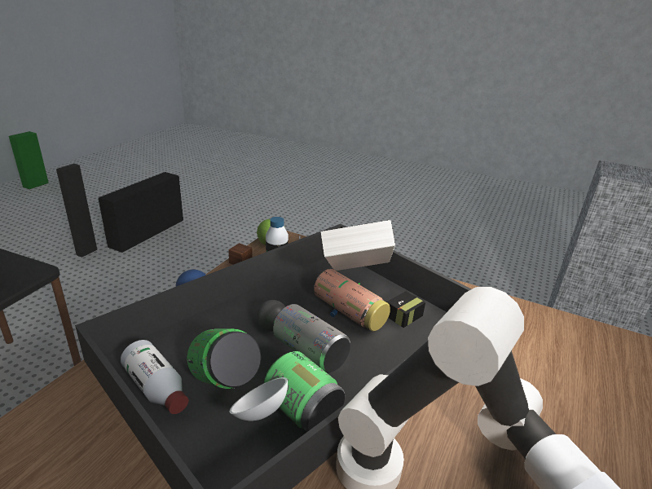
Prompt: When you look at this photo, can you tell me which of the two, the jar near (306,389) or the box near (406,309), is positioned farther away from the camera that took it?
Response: The box.

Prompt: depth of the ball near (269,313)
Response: 82.0 centimeters.

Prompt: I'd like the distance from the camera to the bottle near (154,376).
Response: 66.8 centimeters.

